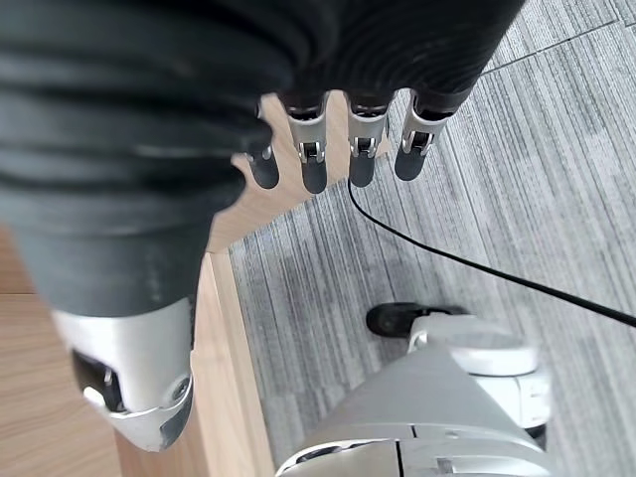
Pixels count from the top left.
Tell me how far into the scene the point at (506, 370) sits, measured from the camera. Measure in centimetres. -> 27.1
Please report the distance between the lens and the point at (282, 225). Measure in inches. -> 27.3
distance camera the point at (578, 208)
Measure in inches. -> 20.2
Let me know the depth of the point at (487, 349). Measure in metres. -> 0.287
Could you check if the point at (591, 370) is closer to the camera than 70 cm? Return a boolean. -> True
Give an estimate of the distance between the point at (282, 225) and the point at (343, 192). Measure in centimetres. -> 15.0
